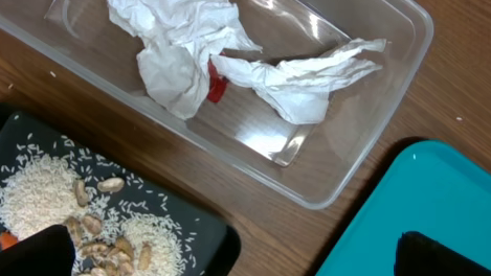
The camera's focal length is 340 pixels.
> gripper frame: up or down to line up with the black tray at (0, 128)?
down
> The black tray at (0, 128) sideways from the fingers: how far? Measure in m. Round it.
left by 0.23 m
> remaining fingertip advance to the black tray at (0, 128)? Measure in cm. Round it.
roughly 22 cm
